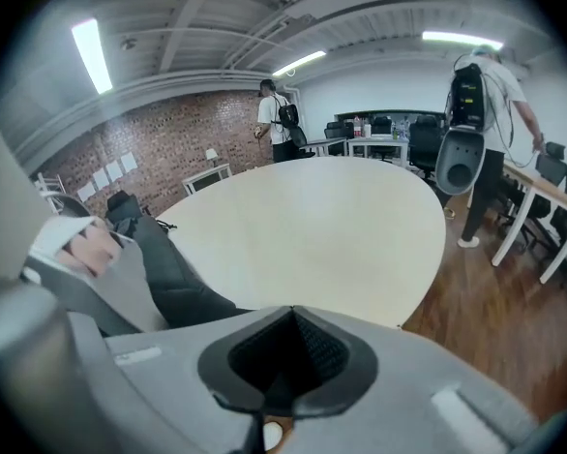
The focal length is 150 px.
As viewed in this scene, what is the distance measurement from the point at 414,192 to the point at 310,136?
15.703ft

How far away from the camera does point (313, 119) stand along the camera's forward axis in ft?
12.19

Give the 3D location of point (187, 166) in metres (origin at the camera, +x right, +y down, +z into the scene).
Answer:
(-1.868, -1.163, 2.460)

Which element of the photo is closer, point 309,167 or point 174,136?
point 309,167

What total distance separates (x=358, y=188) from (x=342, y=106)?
4.32 meters

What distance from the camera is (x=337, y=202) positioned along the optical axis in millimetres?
278

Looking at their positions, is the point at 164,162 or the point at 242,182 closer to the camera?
the point at 242,182

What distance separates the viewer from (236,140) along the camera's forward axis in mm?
3041

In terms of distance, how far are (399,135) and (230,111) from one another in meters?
3.28

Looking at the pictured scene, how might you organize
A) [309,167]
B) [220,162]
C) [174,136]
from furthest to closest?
[220,162], [174,136], [309,167]

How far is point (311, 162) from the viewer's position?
695 mm

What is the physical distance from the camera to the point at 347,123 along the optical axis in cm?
325.5

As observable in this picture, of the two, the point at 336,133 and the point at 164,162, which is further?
the point at 336,133

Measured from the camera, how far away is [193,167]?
254.5cm

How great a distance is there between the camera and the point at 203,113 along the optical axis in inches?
92.16

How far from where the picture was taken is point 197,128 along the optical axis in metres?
2.37

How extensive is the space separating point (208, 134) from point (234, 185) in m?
2.89

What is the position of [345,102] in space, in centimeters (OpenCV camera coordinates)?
(154.4, -323.5, 289.5)

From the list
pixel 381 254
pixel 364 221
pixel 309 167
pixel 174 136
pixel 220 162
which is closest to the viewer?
pixel 381 254

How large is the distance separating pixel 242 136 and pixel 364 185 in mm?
3637

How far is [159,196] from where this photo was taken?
2.22 meters

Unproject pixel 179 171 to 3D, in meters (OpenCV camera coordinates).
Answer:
(-1.974, -1.048, 2.377)

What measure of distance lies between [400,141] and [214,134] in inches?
128.21
